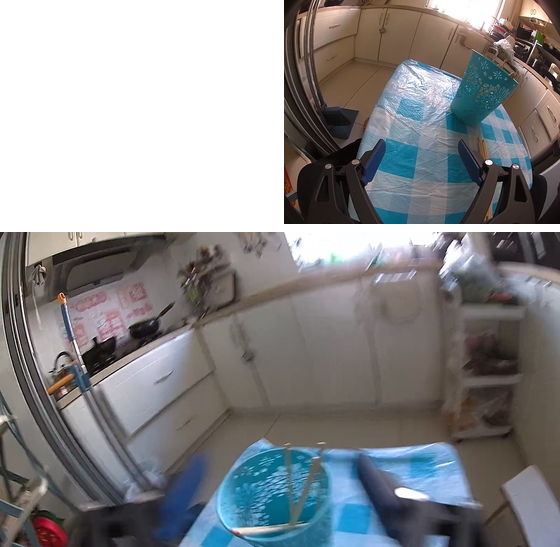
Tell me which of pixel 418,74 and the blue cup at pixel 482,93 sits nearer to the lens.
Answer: The blue cup at pixel 482,93, I think.
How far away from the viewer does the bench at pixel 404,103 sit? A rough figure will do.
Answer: Around 234 mm.
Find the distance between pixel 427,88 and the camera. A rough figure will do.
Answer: 302 mm or so.
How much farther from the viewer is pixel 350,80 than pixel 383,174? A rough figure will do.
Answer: 732 mm farther.
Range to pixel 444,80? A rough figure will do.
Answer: That's 369 mm.
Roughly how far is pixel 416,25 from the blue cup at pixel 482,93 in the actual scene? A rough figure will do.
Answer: Roughly 1031 mm in a straight line.
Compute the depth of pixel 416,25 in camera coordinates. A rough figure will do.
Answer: Roughly 788 mm.
